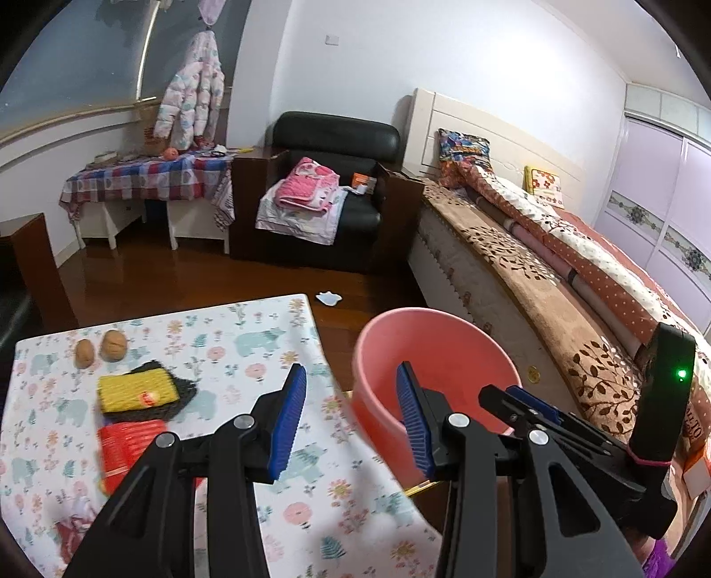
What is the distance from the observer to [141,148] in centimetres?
118.1

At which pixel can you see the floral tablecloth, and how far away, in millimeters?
[249,356], 311 millimeters

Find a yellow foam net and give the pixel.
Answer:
(136,392)

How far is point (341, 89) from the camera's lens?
55.99 inches

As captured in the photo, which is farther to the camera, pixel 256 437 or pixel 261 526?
pixel 261 526

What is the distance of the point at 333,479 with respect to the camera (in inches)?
8.42

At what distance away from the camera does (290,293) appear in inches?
48.13

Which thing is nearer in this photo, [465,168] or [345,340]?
[345,340]

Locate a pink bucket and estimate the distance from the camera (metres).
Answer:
(438, 356), 0.419 metres

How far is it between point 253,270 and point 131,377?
1.182 m

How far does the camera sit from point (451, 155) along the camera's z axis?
1.478 m

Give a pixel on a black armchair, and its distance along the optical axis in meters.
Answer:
(361, 216), 1.238 meters

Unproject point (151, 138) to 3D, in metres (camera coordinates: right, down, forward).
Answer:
(-1.214, -0.983, 1.084)

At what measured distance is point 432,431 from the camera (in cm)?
7.3

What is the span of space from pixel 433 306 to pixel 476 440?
1053 millimetres

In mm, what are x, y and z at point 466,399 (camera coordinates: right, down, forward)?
(183, 157, 396)

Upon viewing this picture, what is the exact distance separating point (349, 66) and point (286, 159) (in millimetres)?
837

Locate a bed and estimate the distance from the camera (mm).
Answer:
(556,276), 684 mm

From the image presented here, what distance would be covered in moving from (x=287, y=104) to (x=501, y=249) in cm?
161.7

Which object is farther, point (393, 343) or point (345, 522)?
point (393, 343)

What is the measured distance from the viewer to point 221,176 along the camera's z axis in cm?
109.9

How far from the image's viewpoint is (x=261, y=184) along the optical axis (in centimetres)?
112.2

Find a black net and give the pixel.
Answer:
[182,391]
